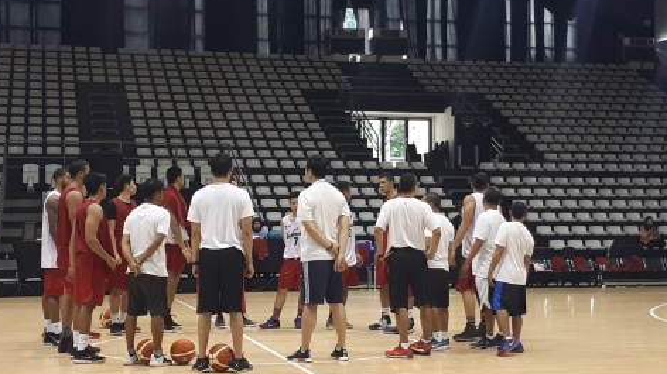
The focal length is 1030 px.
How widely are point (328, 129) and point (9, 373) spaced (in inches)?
758

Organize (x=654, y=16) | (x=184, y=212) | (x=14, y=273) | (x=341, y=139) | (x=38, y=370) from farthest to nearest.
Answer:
(x=654, y=16) → (x=341, y=139) → (x=14, y=273) → (x=184, y=212) → (x=38, y=370)

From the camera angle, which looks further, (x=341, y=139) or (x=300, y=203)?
(x=341, y=139)

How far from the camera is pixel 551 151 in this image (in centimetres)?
2735

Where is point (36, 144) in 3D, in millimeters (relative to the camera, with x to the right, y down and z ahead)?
(-6480, -923, 22273)

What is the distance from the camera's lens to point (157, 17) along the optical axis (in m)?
32.0

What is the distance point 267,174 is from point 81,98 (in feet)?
19.4

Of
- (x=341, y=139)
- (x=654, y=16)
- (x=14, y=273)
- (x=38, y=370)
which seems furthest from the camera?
(x=654, y=16)

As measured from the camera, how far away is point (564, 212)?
2483cm

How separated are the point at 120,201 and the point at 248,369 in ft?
8.57

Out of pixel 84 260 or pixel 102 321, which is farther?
pixel 102 321

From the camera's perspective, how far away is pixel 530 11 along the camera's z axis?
33.9 metres

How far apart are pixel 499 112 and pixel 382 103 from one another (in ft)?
10.9

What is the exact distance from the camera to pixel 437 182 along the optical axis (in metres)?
25.5

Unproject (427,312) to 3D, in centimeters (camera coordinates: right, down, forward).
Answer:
(86, 115, 944)

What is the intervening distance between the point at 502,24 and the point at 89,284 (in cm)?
2686

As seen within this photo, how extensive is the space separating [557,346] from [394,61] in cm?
2211

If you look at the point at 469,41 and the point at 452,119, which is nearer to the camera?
the point at 452,119

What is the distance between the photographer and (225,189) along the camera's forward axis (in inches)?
328

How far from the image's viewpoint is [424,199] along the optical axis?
411 inches

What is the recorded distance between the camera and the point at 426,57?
33961 mm

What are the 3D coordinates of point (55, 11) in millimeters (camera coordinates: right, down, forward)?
(-8502, -5364, 31232)

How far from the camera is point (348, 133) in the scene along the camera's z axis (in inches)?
1073
